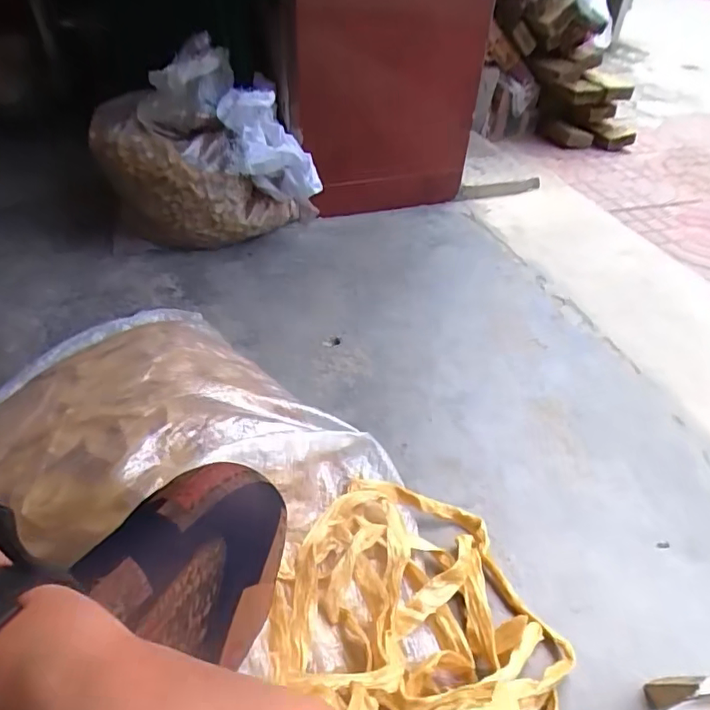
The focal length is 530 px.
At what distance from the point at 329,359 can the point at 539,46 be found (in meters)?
1.736

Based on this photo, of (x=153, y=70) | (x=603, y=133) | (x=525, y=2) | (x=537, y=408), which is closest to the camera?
(x=537, y=408)

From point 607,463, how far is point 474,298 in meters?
0.460

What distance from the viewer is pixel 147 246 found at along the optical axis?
1.367 meters

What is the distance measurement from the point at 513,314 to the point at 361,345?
0.367m

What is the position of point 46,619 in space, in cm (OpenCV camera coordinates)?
(-10.6, 9.1, 18.3)

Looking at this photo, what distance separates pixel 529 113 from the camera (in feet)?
7.586

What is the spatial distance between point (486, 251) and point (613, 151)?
3.890 ft

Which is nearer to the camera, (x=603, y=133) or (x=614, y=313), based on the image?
(x=614, y=313)

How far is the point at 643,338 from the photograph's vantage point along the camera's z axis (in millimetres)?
1276

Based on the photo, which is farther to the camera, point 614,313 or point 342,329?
point 614,313

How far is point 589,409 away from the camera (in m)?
1.008

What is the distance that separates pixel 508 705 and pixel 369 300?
2.930ft

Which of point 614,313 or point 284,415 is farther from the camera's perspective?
point 614,313

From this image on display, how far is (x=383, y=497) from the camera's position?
0.762 m

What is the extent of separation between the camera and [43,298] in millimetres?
1168

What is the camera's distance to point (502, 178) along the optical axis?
1759 millimetres

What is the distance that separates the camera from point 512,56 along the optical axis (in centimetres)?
204.9

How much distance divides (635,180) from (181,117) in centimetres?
161.1

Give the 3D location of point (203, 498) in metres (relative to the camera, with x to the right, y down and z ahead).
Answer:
(-0.114, 0.108, 0.401)

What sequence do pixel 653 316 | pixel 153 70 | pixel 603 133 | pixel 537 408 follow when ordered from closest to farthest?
pixel 537 408, pixel 153 70, pixel 653 316, pixel 603 133

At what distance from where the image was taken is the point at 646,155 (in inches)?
84.71

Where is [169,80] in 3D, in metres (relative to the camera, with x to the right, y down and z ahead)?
(-0.414, -0.613, 1.185)
